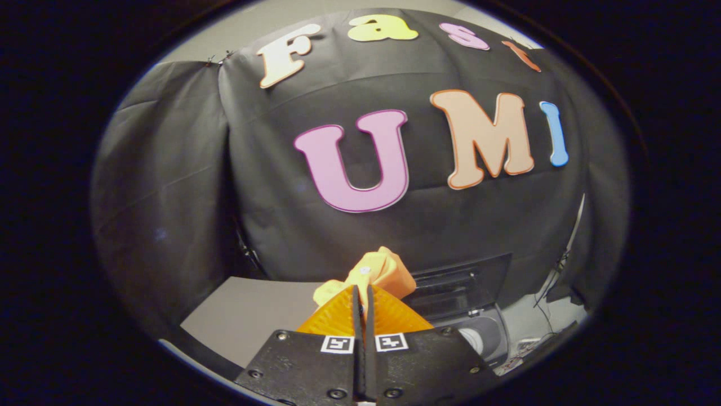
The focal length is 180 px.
Operator: is the camera less than 70 cm away from the surface at column 344, row 180
A: No B: Yes
Robot: B: Yes
Operator: Less than 10 cm from the camera: is that where the smooth grey table at column 248, row 316 is?
A: No B: Yes
Robot: A: No
Operator: how far apart the surface at column 251, row 192 and the smooth grey table at column 248, row 316
A: 27 cm B: 17 cm C: 44 cm
Robot: C: 44 cm
Operator: What's the distance from my viewpoint to the surface at column 484, row 307?
A: 4 cm B: 37 cm C: 9 cm D: 18 cm
Robot: B: 37 cm
Operator: Camera distance of the surface at column 294, row 141?
A: 45 cm B: 21 cm
Robot: A: 45 cm
Operator: The surface at column 500, row 159 from the surface at column 294, row 141, distance?
A: 58 cm B: 94 cm
Robot: A: 58 cm
Operator: Which sits further from the lens, the surface at column 312, row 273 or the surface at column 251, row 192?
A: the surface at column 251, row 192 B: the surface at column 312, row 273
Robot: B: the surface at column 312, row 273
